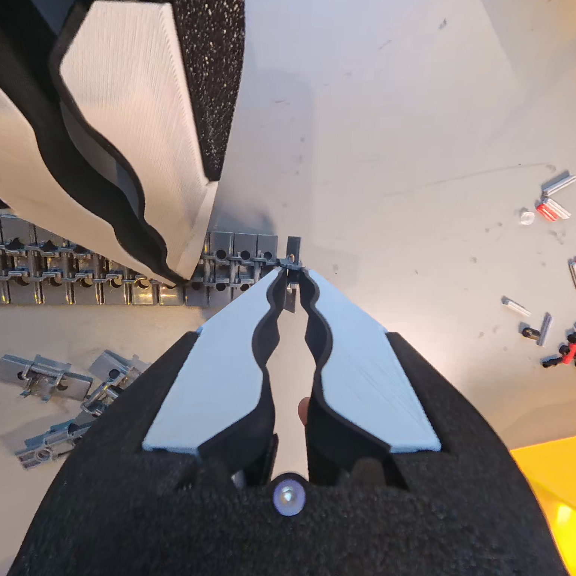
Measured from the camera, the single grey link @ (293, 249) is 15.5 centimeters away.
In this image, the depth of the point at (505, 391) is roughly 22.2 centimeters.
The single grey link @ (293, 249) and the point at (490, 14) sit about 16.5 centimeters from each other.
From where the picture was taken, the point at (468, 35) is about 16.6 centimeters away.
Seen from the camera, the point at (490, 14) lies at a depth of 16.7 centimeters.
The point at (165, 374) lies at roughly 7.9 centimeters from the camera.
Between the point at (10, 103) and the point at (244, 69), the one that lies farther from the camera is the point at (244, 69).
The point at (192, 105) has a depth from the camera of 7.3 centimeters.
